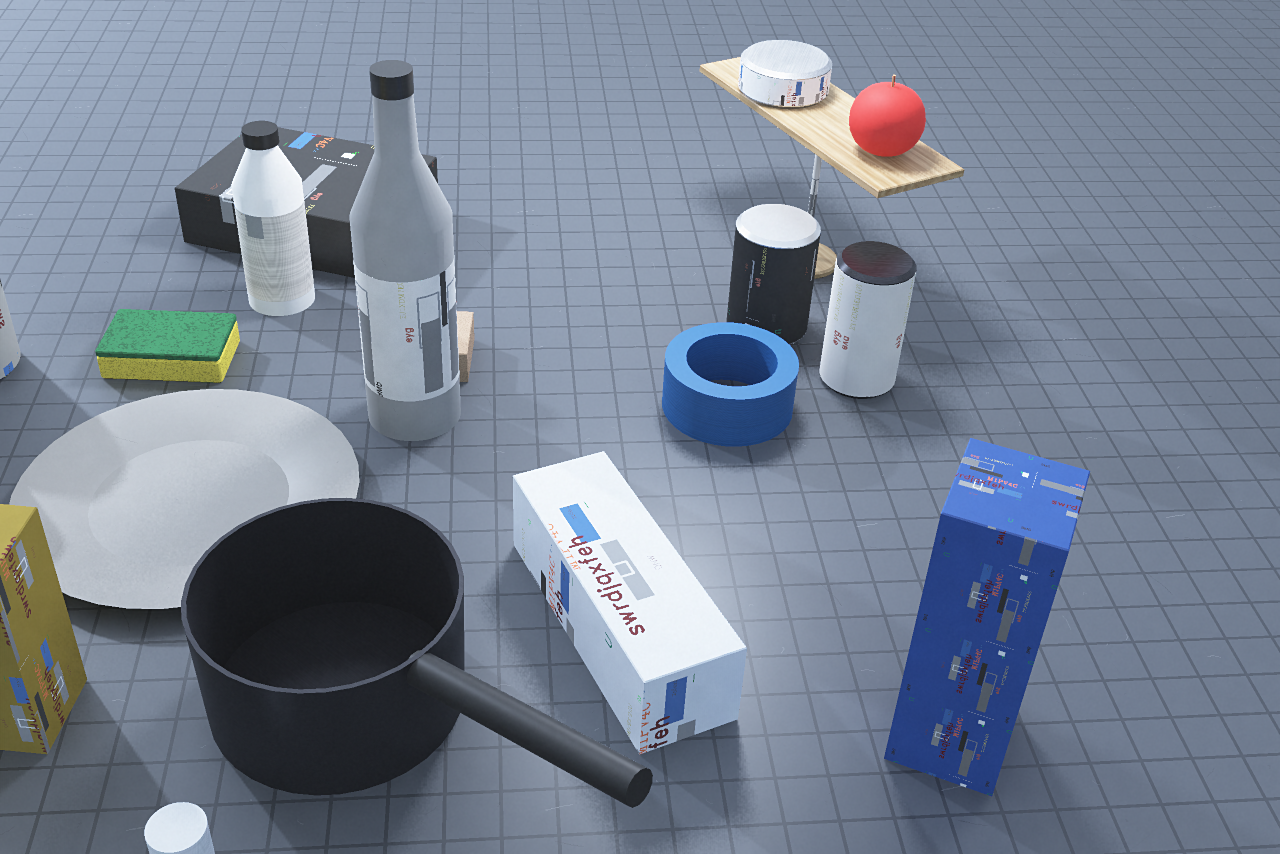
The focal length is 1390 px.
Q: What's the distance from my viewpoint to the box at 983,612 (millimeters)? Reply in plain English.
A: About 789 mm.
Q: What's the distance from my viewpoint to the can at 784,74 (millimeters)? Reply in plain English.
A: About 1260 mm.
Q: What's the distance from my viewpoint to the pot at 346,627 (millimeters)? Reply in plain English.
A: About 954 mm.
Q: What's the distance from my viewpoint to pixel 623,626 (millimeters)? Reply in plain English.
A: About 878 mm.
